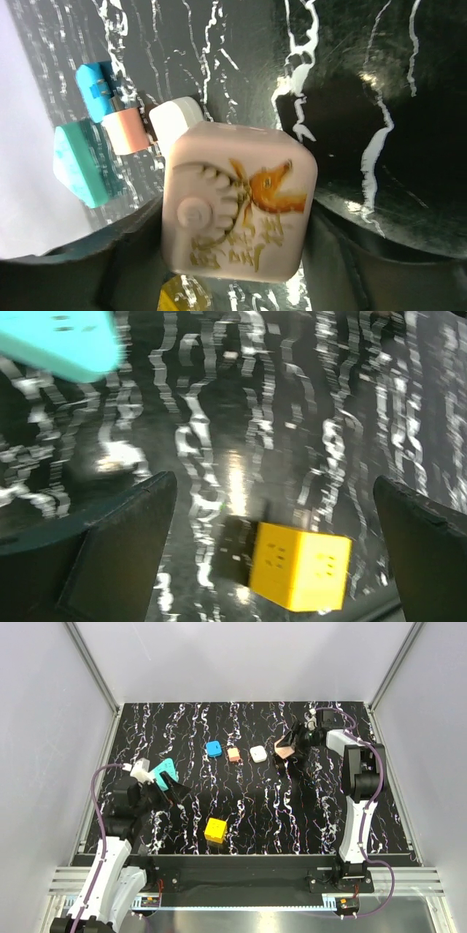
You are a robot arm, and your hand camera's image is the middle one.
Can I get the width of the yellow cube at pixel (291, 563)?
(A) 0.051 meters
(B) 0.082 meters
(B) 0.082 meters
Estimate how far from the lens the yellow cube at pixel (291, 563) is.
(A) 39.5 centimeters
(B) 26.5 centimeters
(B) 26.5 centimeters
